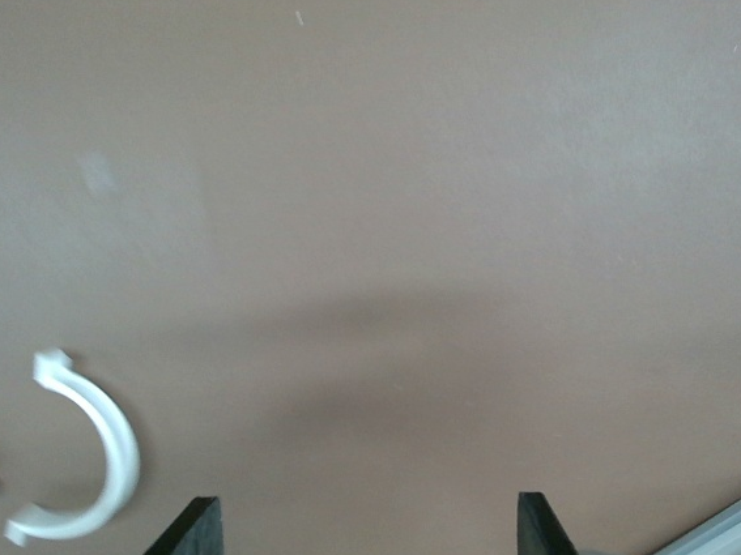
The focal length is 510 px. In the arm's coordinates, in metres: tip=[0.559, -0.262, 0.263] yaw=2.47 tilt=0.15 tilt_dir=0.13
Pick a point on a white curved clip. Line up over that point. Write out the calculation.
White curved clip: pixel (55, 375)
Going straight down, the gripper lands at: (425, 326)
Error right in the image ≈ -0.332 m
Error up in the image ≈ -0.042 m
Image right, in the arm's axes = (cos(yaw), sin(yaw)) = (cos(2.47), sin(2.47)) = (-0.783, 0.622)
Image up, in the arm's axes = (-sin(yaw), cos(yaw)) = (-0.622, -0.783)
Move = error right * image right + error up * image up = -0.332 * (-0.783, 0.622) + (-0.042) * (-0.622, -0.783) = (0.286, -0.174) m
Goal = tip + move = (0.559, -0.262) + (0.286, -0.174) = (0.845, -0.436) m
Length of the move = sqrt(0.286^2 + (-0.174)^2) = 0.335 m
Already lined up (within 0.02 m)? 0.335 >= 0.02, so no
